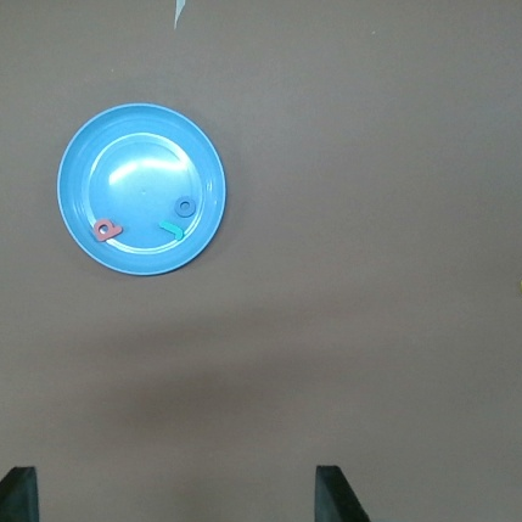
What would you say the width of the blue plate is? [cm] Round it. Tell me briefly.
20cm

